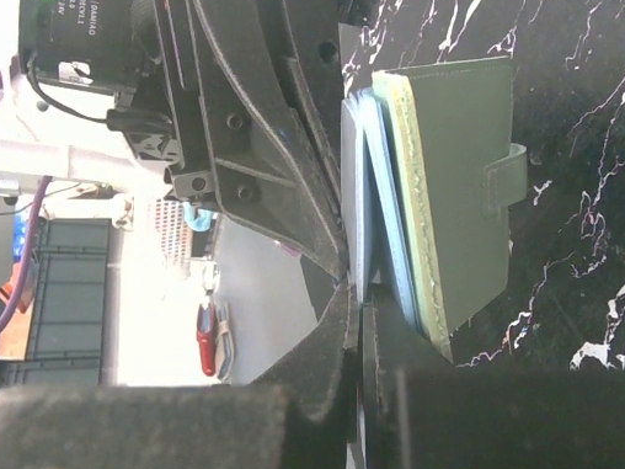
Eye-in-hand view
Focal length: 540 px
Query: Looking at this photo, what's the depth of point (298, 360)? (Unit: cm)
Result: Around 9cm.
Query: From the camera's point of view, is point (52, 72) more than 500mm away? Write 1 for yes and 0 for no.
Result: 0
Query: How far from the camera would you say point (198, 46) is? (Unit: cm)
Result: About 20cm.
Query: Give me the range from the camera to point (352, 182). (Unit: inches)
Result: It's 6in away.
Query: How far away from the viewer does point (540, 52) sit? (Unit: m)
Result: The depth is 0.26m.
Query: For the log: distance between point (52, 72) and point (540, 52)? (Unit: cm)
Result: Estimated: 24cm.
